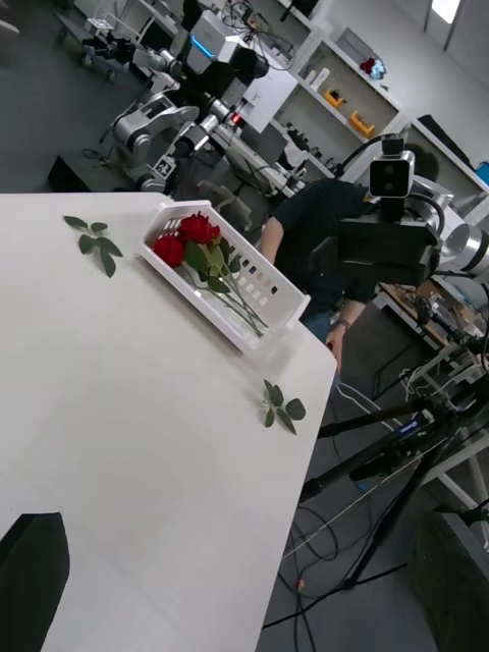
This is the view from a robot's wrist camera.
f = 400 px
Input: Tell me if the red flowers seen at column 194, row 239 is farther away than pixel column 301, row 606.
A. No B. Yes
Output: A. No
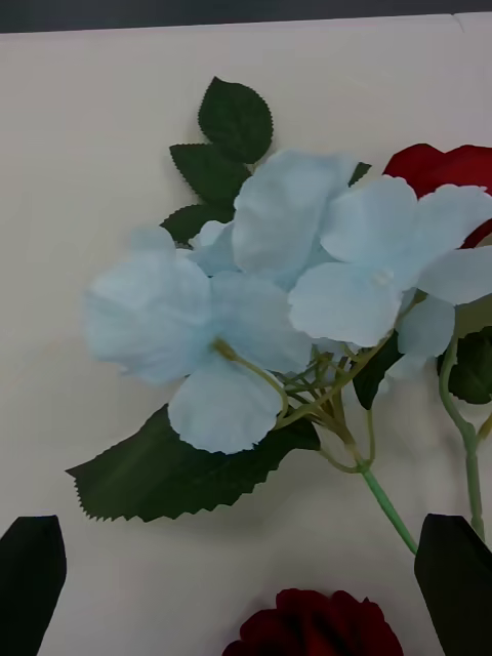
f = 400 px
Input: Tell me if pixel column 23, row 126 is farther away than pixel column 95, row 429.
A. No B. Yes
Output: B. Yes
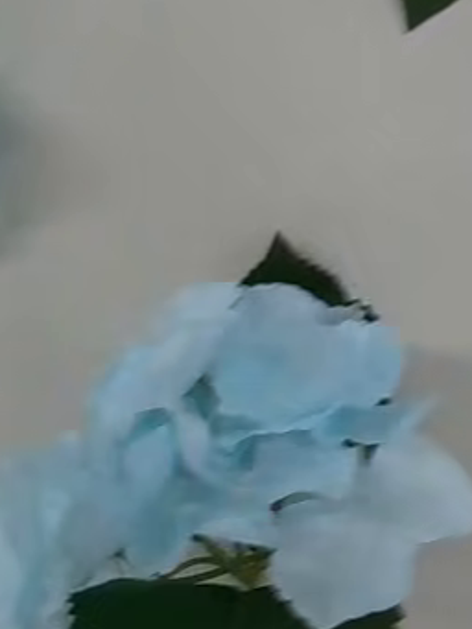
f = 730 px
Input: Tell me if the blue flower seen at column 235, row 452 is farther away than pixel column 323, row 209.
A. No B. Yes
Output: A. No
